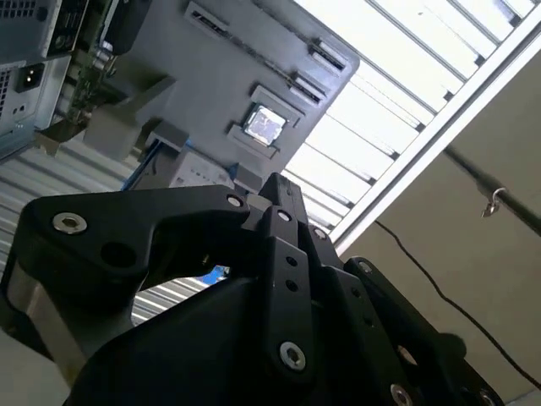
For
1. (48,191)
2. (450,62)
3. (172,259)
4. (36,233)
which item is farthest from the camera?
(48,191)

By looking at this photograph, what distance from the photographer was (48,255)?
6.4 cm

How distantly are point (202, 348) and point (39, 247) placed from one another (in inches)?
1.47

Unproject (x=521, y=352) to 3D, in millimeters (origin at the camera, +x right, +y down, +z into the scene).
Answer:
(1396, 830, 1833)

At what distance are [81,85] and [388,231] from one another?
1.313 m

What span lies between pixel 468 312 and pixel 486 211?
1.442 metres

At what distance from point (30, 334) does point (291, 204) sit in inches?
3.69

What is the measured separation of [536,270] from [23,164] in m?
1.911

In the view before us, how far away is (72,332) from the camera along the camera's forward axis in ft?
0.204

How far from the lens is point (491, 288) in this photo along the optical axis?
1.582 meters

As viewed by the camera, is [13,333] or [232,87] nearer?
[13,333]

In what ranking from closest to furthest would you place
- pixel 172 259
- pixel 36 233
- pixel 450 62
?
pixel 36 233 < pixel 172 259 < pixel 450 62

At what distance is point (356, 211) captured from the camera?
41.6 centimetres

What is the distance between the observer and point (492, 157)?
3.915ft

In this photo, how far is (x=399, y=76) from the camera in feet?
1.091

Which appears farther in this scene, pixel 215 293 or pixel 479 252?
pixel 479 252

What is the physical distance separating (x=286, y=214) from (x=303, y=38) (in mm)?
243

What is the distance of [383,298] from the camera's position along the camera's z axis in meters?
0.103

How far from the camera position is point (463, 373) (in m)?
0.083

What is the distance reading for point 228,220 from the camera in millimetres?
105

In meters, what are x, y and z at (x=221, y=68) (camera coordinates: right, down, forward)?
(-0.047, -0.129, 0.322)

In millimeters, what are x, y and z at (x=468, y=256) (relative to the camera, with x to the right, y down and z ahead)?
(887, 242, 1479)

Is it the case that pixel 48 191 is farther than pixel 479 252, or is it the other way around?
pixel 479 252
